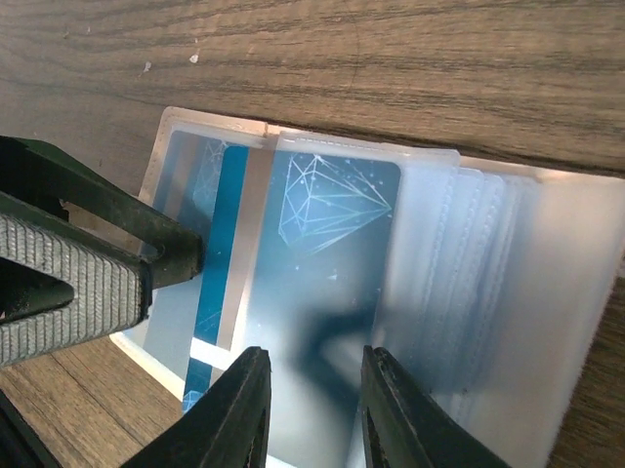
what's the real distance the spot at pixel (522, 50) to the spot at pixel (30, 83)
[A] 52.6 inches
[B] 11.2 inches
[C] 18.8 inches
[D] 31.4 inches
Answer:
B
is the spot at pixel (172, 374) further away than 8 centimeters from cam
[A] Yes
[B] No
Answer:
A
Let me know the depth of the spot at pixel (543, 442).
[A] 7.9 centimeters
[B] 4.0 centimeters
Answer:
A
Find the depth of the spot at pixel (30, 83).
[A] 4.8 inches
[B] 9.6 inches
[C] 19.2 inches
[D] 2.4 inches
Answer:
B
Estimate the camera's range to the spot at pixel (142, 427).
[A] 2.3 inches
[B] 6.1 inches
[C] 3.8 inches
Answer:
B
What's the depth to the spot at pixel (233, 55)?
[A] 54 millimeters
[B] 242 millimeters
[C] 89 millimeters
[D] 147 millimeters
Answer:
D
